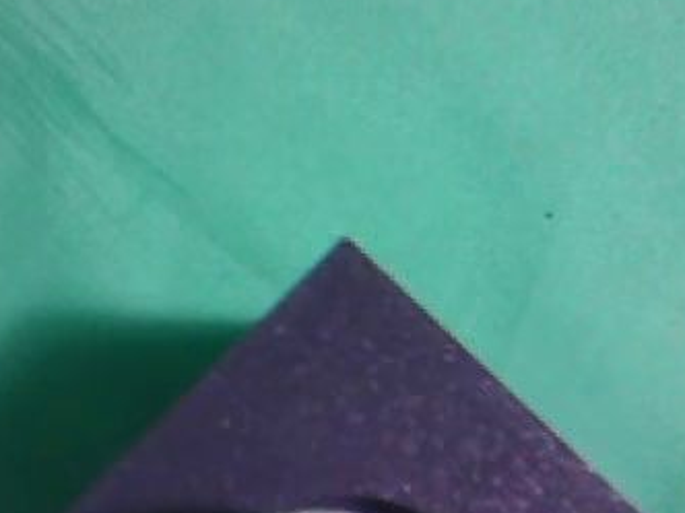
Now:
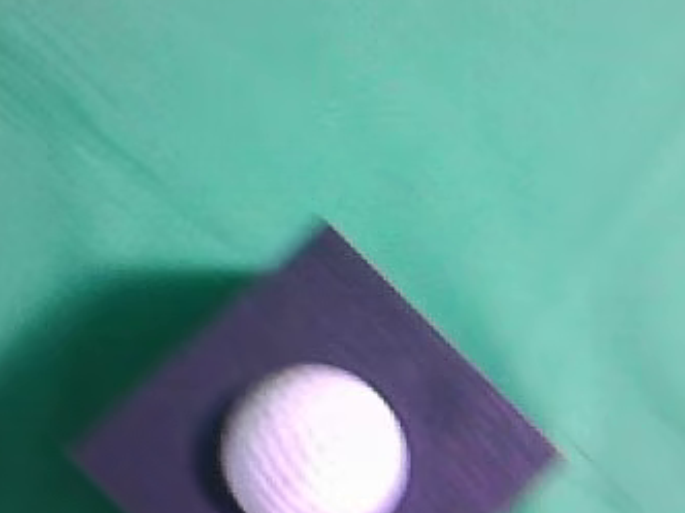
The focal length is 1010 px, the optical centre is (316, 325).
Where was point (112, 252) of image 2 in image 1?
[109, 294]
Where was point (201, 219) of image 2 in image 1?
[238, 251]
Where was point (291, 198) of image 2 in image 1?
[372, 225]
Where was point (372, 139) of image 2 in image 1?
[493, 143]
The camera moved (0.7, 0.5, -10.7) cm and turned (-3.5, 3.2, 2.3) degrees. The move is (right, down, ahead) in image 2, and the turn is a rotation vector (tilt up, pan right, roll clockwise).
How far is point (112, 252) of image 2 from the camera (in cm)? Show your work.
Same point in image 1: (109, 294)
Lens distortion: small
Corrected for the turn = (109, 294) rotated by (3.5, -3.2, -2.3) degrees = (46, 241)
Disparity in x = 46 − 112 = -66 px
Pixels from centre = 46 − 316 = -270 px
Depth = (focal length × move right − pixels from centre × move ahead) / disparity = (1010 × 0.7 − (-270) × (-10.7)) / (-66) = (707 − 2889) / (-66) = -2182 / (-66) = 33.1 cm
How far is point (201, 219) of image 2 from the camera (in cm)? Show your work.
Same point in image 1: (238, 251)
Lens distortion: small
Corrected for the turn = (238, 251) rotated by (3.5, -3.2, -2.3) degrees = (176, 192)
Disparity in y = 192 − 219 = -27 px
Pixels from centre = 192 − 325 = -133 px
Depth = (focal length × move down − pixels from centre × move ahead) / disparity = (1010 × 0.5 − (-133) × (-10.7)) / (-27) = (505 − 1423.1) / (-27) = -918.1 / (-27) = 34.0 cm
